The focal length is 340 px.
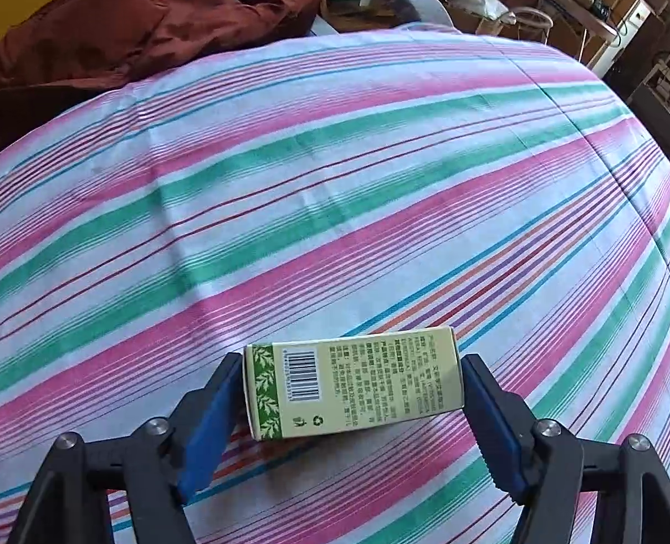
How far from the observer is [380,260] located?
0.151m

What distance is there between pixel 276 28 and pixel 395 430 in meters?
0.361

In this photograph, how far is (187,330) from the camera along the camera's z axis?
12.6 centimetres

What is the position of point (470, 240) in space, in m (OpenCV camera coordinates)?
(0.068, -0.016, 0.162)

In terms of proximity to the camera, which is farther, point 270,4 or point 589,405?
point 270,4

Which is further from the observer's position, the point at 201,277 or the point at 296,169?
the point at 296,169

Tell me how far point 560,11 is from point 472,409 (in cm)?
161.1

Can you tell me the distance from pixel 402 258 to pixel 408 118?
0.319 ft

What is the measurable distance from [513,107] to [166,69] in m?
0.266

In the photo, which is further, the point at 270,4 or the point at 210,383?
the point at 270,4

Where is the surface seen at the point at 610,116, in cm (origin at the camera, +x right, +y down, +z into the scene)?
(32.0, -18.2, 26.8)

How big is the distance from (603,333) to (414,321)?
126 mm

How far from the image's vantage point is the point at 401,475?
0.116m

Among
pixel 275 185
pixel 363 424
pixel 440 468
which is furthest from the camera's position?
pixel 275 185

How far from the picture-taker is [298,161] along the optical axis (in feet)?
0.540

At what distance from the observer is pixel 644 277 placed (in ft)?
0.583

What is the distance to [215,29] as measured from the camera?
23.7 centimetres

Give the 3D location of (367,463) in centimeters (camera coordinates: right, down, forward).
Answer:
(1.2, 7.5, 11.7)

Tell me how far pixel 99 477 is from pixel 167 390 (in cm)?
5.8

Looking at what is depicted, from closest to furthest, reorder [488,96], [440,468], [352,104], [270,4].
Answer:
[440,468]
[352,104]
[488,96]
[270,4]

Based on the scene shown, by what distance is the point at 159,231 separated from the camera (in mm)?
139

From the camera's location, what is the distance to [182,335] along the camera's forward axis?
0.410 feet

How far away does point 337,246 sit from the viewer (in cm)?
15.0
